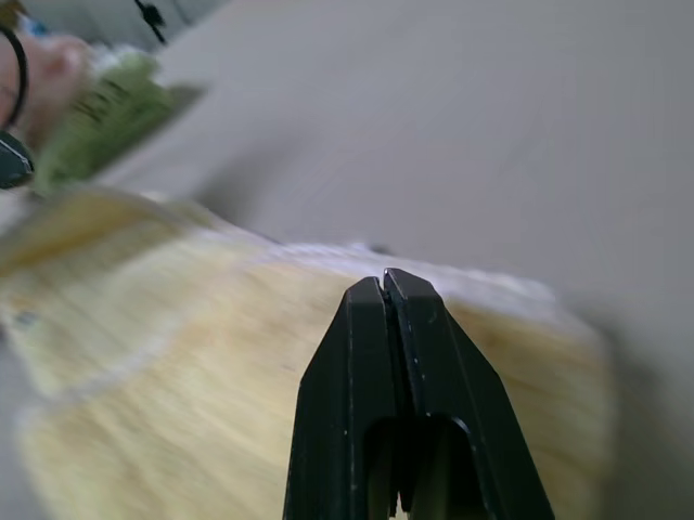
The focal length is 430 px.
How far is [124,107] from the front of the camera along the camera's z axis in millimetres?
407

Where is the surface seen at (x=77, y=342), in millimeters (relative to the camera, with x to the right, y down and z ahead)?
(-125, 39, 200)

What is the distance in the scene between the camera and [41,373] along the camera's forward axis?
0.199 metres

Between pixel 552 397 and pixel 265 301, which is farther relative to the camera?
pixel 265 301

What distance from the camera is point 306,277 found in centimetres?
14.3

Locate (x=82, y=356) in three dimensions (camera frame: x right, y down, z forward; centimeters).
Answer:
(-11.8, 4.4, 19.3)

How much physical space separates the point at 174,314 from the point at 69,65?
309mm

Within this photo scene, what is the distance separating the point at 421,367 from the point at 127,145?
1.423 feet

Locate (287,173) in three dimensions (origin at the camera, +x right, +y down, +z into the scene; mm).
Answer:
(-32, -50, 252)

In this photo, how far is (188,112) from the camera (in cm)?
40.9

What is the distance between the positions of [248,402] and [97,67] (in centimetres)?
38.7

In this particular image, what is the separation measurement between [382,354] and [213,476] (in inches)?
3.28

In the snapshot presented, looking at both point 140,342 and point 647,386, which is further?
point 140,342

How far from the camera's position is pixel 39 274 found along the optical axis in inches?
9.06

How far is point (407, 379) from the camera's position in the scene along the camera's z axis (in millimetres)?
66

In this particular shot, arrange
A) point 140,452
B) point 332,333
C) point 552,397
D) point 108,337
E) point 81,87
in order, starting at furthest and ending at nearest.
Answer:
1. point 81,87
2. point 108,337
3. point 140,452
4. point 552,397
5. point 332,333

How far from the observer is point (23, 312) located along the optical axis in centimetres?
22.3

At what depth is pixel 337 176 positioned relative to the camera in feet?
0.752

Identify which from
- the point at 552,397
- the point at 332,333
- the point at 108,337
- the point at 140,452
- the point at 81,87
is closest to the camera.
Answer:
the point at 332,333

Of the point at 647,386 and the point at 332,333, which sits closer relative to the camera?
the point at 332,333

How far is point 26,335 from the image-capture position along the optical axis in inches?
8.46

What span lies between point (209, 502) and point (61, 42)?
405 mm

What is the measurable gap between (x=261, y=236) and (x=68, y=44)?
11.62 inches
